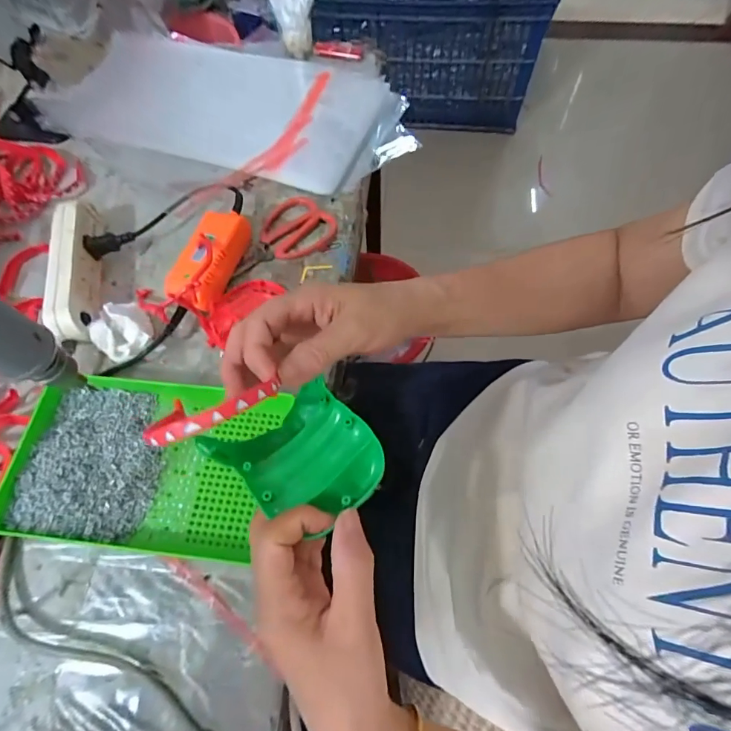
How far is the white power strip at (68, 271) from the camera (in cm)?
48.0
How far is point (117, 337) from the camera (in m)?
0.438
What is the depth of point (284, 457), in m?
0.257
